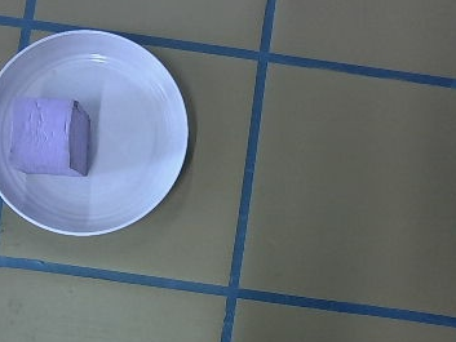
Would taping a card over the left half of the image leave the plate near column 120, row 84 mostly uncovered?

no

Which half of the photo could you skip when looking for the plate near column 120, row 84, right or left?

right

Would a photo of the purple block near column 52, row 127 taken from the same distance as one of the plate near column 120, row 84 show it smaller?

yes

